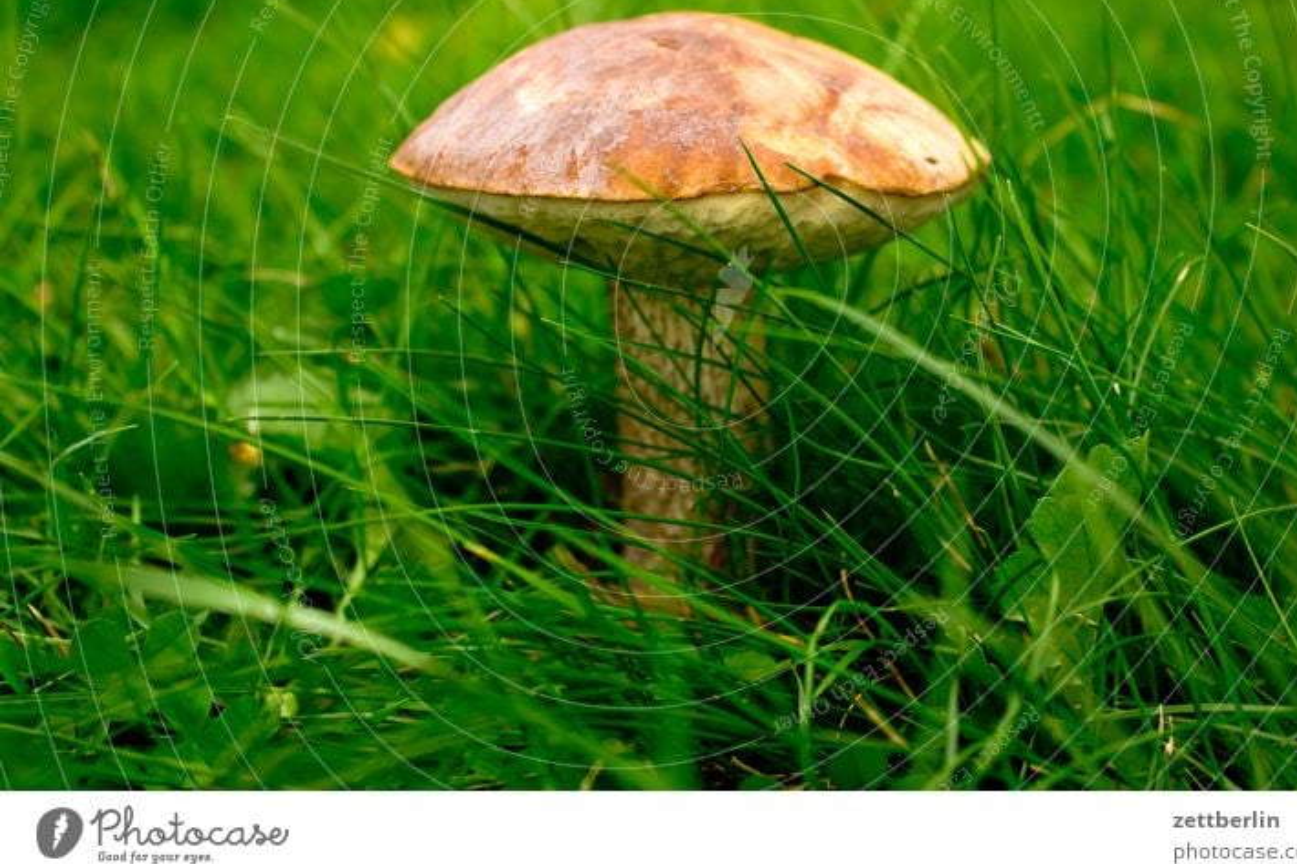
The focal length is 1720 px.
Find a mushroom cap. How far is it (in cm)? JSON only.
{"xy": [687, 145], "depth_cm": 28.7}
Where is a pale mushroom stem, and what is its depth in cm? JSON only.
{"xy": [678, 419], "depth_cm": 34.3}
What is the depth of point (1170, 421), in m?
0.317
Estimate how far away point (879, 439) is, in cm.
33.6
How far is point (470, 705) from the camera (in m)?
0.286
